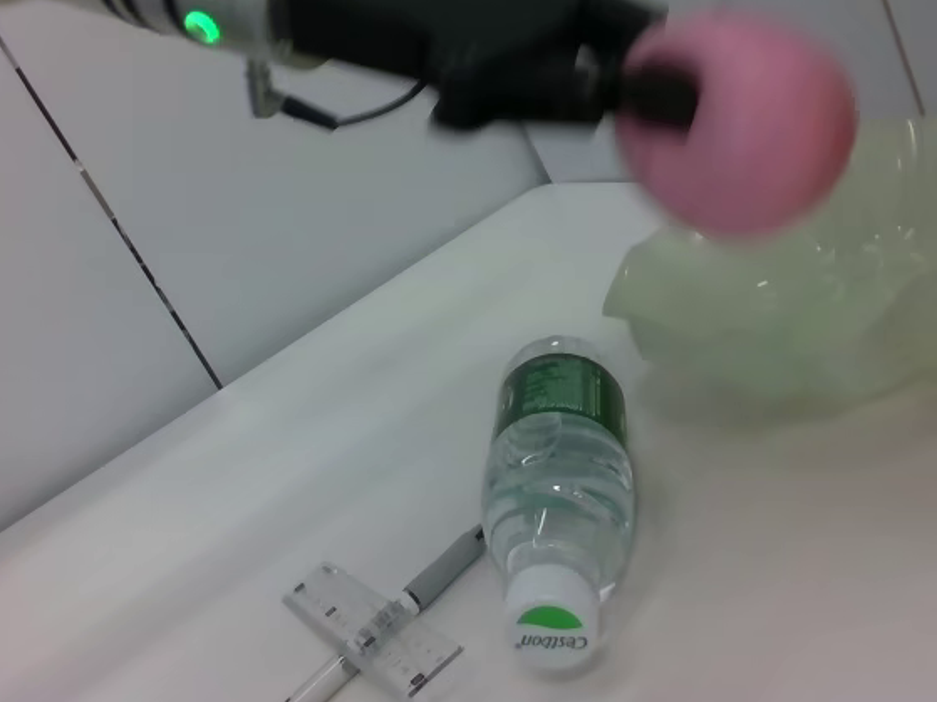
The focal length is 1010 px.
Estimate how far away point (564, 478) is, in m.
0.379
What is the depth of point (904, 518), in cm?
35.2
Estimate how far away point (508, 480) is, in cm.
39.1
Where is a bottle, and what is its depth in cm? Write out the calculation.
Position in the image: (559, 495)
Endpoints: (483, 503), (634, 503)
Apparent size = 634 - 483 = 151 px
Physical size ~ 5.8 cm
Distance from the camera = focal length * physical size / apparent size = 1010 * 5.8 / 151 = 38.8 cm
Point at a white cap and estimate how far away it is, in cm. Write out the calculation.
Position in the image: (552, 603)
Endpoints: (553, 565), (553, 669)
Apparent size = 669 - 565 = 104 px
Physical size ~ 3.4 cm
Distance from the camera = focal length * physical size / apparent size = 1010 * 3.4 / 104 = 33.0 cm
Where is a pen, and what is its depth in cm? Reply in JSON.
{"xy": [436, 578], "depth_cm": 43.8}
